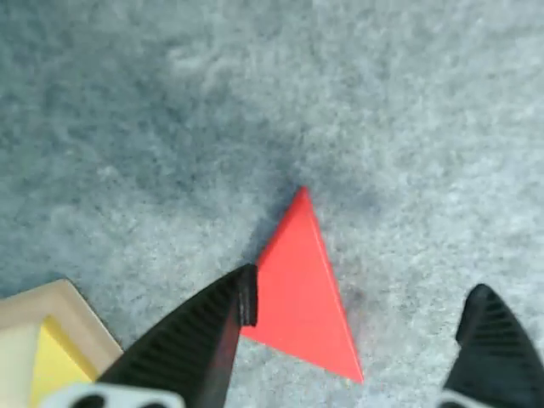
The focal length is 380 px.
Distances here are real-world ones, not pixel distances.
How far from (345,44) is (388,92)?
20 millimetres

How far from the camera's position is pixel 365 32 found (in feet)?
0.38

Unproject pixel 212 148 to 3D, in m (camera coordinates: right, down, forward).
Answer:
(-0.024, -0.019, 0.133)

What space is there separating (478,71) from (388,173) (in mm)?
41

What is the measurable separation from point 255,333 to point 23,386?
0.12 metres

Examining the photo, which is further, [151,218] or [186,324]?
[151,218]

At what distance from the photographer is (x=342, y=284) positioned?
0.15 m

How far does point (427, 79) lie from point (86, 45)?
108 mm

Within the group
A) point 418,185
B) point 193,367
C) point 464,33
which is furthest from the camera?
point 418,185

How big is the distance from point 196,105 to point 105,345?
11.2 centimetres

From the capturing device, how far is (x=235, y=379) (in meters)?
0.18

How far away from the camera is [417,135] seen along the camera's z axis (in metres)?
0.13

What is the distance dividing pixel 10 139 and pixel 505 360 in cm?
16.3

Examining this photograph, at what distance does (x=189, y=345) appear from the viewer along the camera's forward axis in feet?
0.29

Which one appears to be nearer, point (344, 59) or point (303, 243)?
point (344, 59)

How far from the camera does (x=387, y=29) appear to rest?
0.12m

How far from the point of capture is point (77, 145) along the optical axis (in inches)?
5.29

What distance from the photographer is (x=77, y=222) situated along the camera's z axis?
0.15m

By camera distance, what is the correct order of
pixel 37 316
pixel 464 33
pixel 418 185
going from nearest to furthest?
pixel 464 33, pixel 418 185, pixel 37 316

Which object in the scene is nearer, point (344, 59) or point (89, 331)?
point (344, 59)

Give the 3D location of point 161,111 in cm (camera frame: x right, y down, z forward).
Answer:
(-4.0, -3.1, 12.8)

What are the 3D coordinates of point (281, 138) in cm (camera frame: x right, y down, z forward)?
(0.0, -2.3, 13.0)

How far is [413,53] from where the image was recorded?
11.9 centimetres
